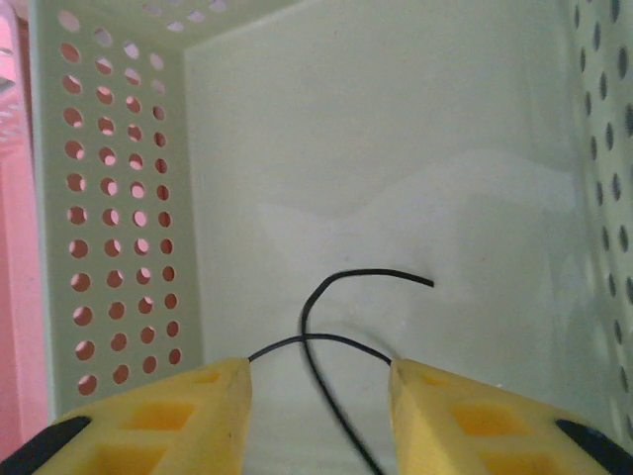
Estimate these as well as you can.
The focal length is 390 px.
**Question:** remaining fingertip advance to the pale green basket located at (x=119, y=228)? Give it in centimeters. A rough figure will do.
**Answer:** Around 10 cm to go.

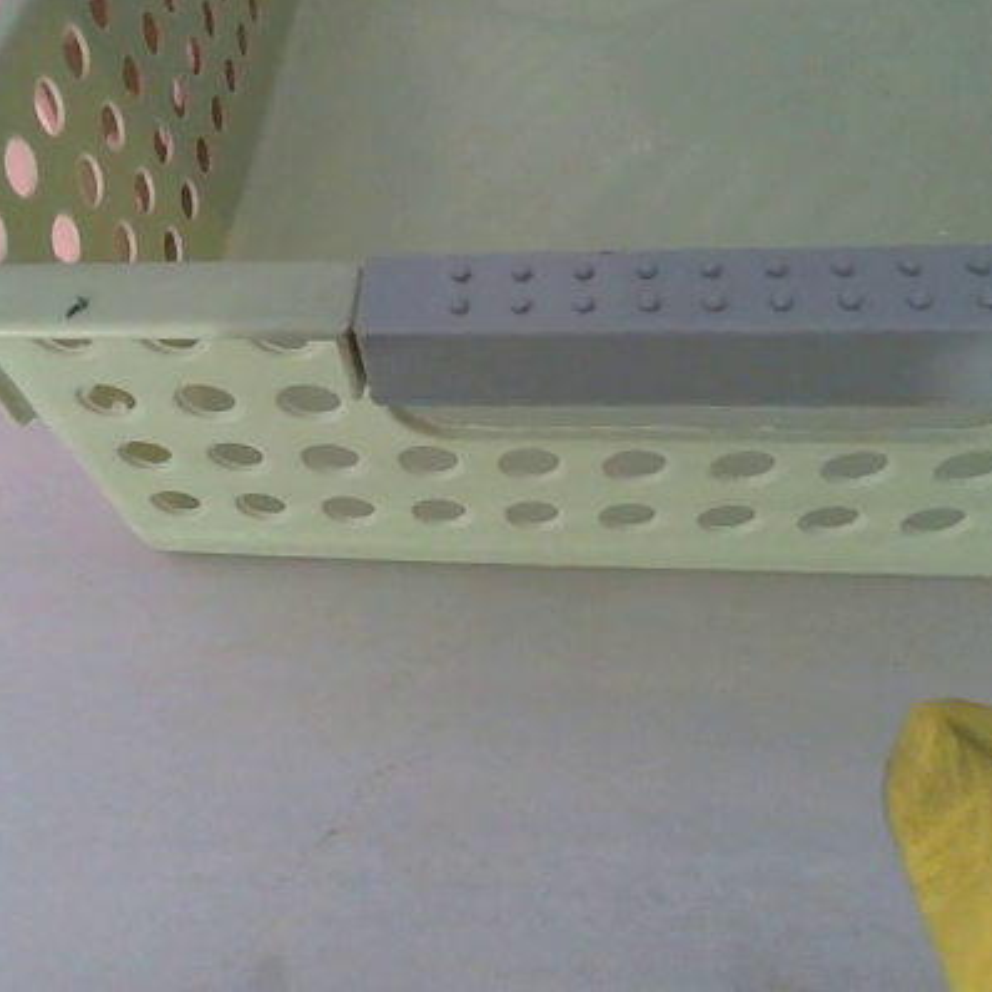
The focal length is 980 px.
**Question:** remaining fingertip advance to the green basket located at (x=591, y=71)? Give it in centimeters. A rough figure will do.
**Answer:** Around 19 cm to go.

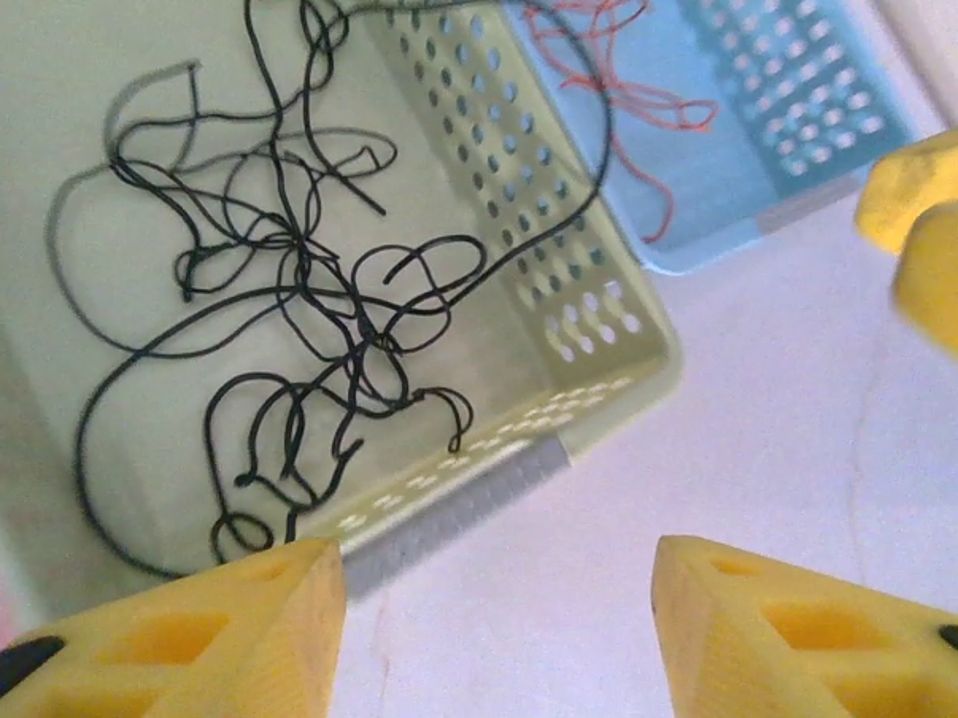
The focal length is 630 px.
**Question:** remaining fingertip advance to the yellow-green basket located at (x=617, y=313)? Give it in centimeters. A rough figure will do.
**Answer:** Around 16 cm to go.

